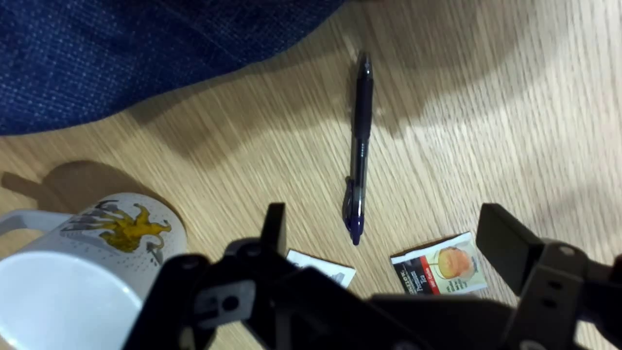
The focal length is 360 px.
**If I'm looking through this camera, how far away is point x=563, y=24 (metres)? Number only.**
0.207

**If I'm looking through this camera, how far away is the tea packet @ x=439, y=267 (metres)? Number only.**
0.281

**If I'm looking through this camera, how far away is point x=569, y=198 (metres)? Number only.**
0.254

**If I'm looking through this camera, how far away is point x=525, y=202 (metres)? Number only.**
0.257

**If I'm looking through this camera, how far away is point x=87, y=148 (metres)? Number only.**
0.256

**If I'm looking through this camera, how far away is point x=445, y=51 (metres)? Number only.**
0.217

